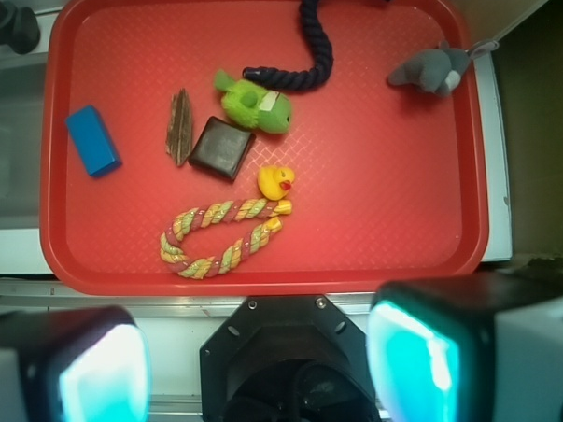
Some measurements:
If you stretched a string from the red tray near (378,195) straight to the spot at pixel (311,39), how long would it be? The estimated distance from the spot at pixel (311,39) to the red tray near (378,195) is 0.157 meters.
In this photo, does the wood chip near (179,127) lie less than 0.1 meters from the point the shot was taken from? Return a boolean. false
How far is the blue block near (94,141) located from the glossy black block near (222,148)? A straight line from the blue block near (94,141) to the glossy black block near (222,148) would be 0.116 meters long.
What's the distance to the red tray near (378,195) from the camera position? Judging by eye, the red tray near (378,195) is 0.288 meters from the camera.
